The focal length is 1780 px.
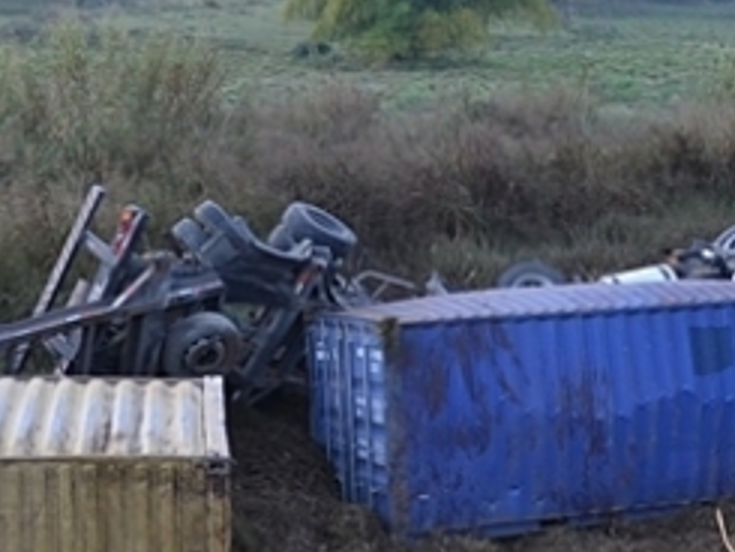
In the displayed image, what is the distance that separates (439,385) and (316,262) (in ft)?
4.80

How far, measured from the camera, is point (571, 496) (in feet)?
38.5

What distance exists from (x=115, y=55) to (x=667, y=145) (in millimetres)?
6186

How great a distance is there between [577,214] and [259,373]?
682 cm

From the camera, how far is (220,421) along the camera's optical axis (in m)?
9.07

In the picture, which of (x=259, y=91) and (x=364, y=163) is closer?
(x=364, y=163)

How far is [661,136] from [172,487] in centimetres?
1255

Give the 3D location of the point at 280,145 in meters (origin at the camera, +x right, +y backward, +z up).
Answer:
(-0.87, -17.72, 1.30)

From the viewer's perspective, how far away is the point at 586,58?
39.2m

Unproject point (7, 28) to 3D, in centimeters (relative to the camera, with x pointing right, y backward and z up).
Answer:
(-608, -3003, 418)

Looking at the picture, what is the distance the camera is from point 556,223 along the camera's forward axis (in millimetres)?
18395

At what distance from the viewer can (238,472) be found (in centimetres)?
1179

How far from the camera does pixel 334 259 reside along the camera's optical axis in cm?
1259

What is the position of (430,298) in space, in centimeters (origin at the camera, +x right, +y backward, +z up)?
(44, -1248, -16)

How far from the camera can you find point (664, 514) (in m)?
12.0

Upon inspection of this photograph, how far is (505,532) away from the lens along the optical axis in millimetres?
11569

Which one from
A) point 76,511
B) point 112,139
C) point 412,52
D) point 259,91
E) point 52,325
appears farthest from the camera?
point 412,52

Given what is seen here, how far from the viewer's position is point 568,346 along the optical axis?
11.7 meters

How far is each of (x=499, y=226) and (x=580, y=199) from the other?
1.12m

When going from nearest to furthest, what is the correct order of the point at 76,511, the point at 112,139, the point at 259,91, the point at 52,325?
the point at 76,511, the point at 52,325, the point at 112,139, the point at 259,91

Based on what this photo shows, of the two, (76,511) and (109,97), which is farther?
(109,97)

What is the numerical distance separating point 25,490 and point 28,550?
0.28m

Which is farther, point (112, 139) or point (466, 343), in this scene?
point (112, 139)
